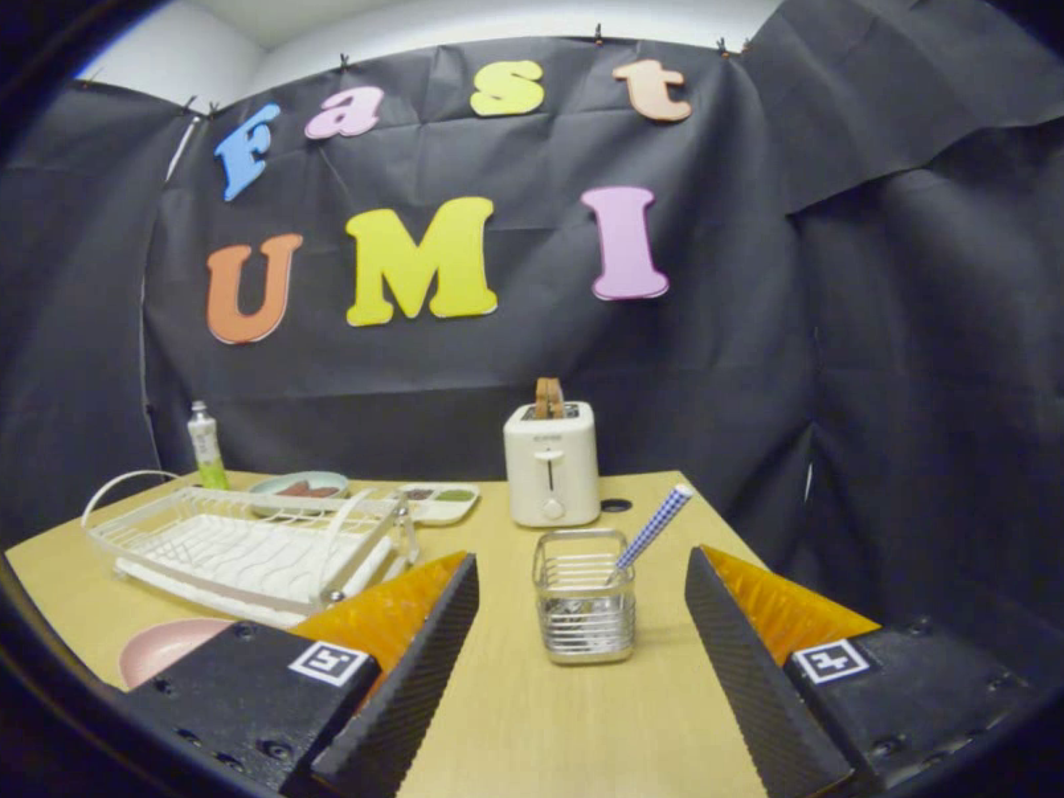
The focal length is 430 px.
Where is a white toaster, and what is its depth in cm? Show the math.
Position in the image: (547, 443)
Opposite edges: (507, 468), (595, 461)
Size in the image = √((595 - 507)² + (468 - 461)²) = 88 px
Actual size ≈ 11.6 cm
Depth = focal length × actual size / size in the image = 430 × 11.6 / 88 = 56.7 cm
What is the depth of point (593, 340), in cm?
89.1
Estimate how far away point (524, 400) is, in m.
0.876
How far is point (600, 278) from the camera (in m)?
0.883
